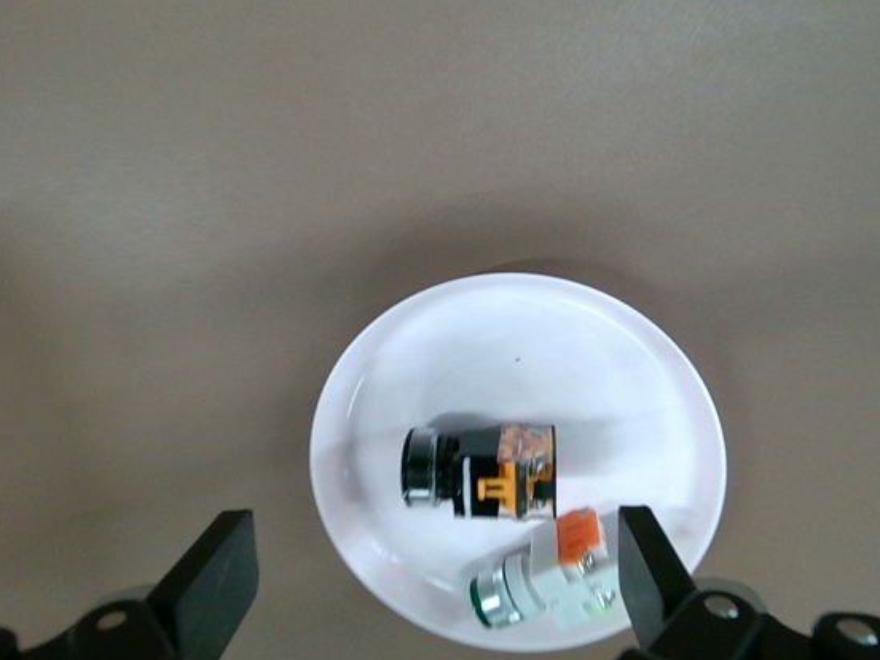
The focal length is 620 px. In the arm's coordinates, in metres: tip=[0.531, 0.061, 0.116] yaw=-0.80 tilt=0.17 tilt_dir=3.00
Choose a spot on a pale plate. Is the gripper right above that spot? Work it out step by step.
Pale plate: at (479, 351)
Where the gripper would land: (485, 368)
Offset right in the image ≈ -0.003 m
Offset up in the image ≈ 0.008 m
Image right, in the arm's axes = (cos(yaw), sin(yaw)) = (cos(-0.80), sin(-0.80)) = (0.697, -0.717)
Image up, in the arm's axes = (-sin(yaw), cos(yaw)) = (0.717, 0.697)
Move = offset right * image right + offset up * image up = -0.003 * (0.697, -0.717) + 0.008 * (0.717, 0.697) = (0.004, 0.008) m
Target = tip + move = (0.531, 0.061) + (0.004, 0.008) = (0.535, 0.069) m
Distance to move = sqrt(0.004^2 + 0.008^2) = 0.009 m
Lined up (within 0.02 m)? 0.009 < 0.02, so yes
